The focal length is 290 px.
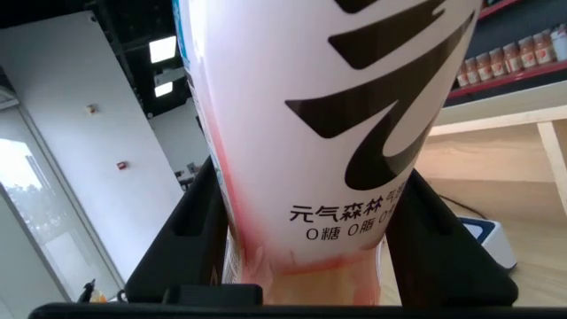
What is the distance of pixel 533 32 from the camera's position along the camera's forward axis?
5.525 ft

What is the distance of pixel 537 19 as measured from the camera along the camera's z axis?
1641 millimetres

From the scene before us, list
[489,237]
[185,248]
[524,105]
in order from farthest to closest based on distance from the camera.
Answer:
[524,105], [489,237], [185,248]

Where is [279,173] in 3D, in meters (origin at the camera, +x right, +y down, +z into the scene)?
(-0.001, 0.003, 0.064)

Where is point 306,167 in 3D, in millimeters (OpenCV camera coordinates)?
(5, 1, 63)

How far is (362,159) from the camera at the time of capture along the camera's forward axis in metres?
0.06

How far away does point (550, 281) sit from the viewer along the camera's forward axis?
1.170 feet

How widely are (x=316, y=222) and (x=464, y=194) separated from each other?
683 millimetres

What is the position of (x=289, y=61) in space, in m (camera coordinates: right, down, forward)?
(0.001, -0.017, 0.049)

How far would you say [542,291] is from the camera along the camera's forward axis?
349mm

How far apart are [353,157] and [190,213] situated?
0.05 metres

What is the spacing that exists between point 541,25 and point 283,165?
2301 mm

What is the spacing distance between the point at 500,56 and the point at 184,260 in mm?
2224

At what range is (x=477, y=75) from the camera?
1.85 metres

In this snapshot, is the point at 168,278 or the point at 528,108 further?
the point at 528,108

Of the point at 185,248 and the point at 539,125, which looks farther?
the point at 539,125

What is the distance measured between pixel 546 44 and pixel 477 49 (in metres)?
0.47

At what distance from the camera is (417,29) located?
0.05m

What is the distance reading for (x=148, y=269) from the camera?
0.07 m

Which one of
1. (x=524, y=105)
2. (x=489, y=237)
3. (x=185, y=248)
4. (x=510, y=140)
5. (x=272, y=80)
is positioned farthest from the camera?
(x=510, y=140)

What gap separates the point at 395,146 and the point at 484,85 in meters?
2.20

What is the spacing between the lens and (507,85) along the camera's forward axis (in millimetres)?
1810

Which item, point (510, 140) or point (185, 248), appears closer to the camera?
point (185, 248)
